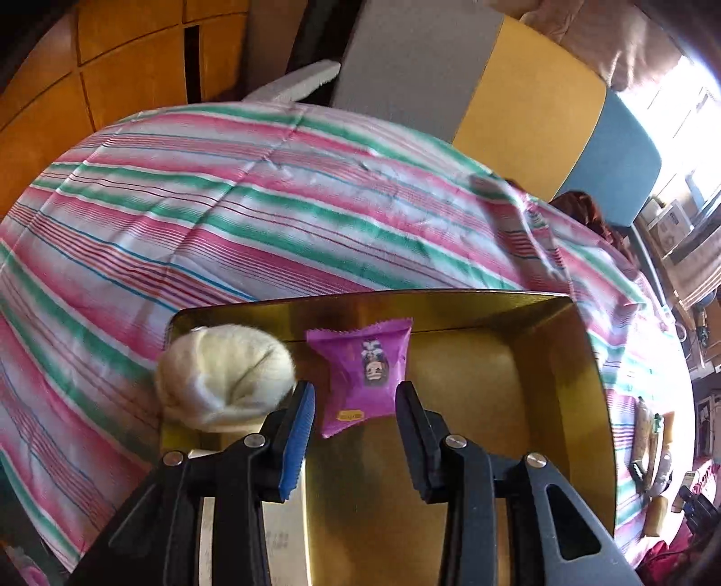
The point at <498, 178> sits 29.6 cm from the camera.
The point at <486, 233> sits 25.5 cm from the camera.
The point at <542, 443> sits 16.7 cm from the camera.
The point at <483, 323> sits 19.1 cm from the camera.
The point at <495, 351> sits 19.5 cm from the camera.
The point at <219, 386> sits 8.7 cm from the camera.
